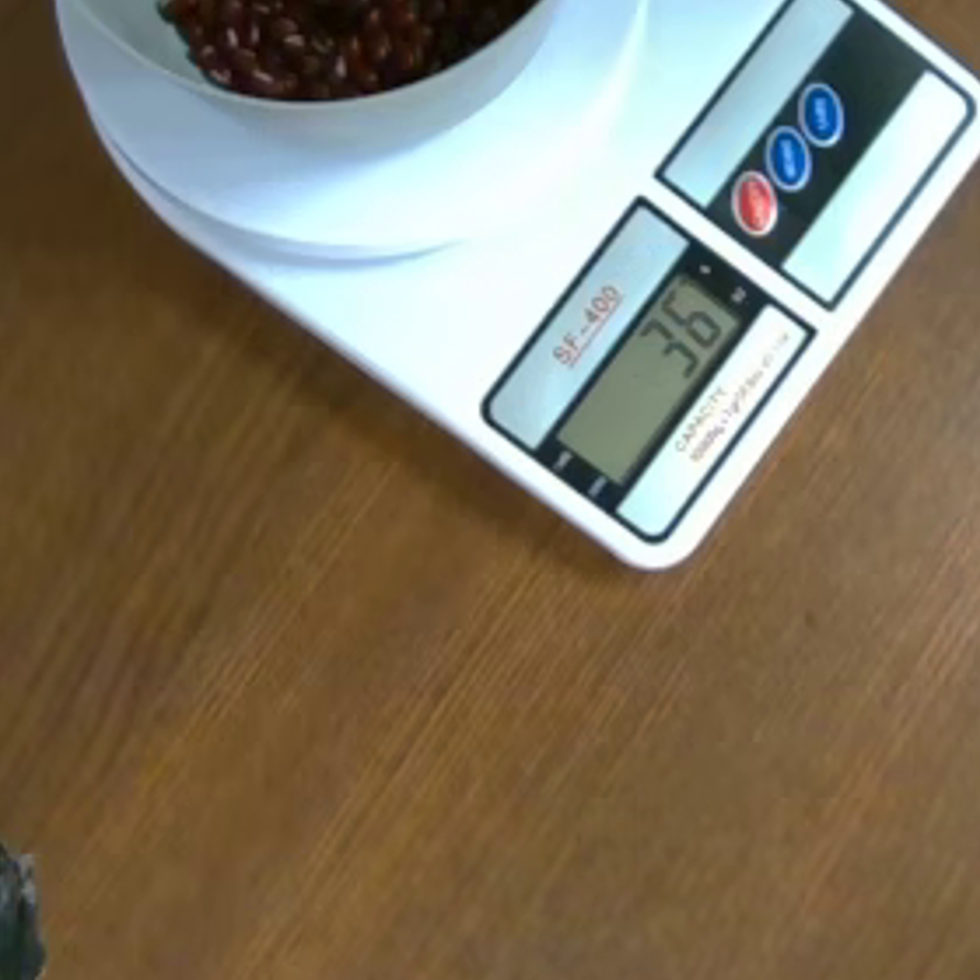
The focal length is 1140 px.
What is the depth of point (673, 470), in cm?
27.9
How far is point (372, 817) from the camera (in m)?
0.287
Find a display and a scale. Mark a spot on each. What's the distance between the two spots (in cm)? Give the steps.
Display: pixel (687, 334), depth ≈ 28.1 cm
Scale: pixel (593, 267), depth ≈ 28.0 cm
Offset across the image ≈ 2.8 cm
Depth offset = 28.1 − 28.0 = 0.1 cm
Distance = √(offset across the image² + depth offset²) = √(2.8² + 0.1²) = 2.8 cm
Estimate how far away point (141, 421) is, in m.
0.299
